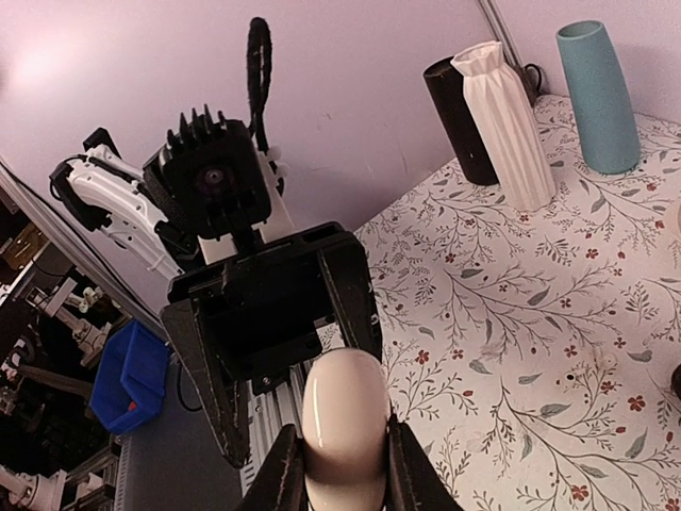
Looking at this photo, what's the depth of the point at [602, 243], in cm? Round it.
37
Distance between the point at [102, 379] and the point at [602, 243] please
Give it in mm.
981
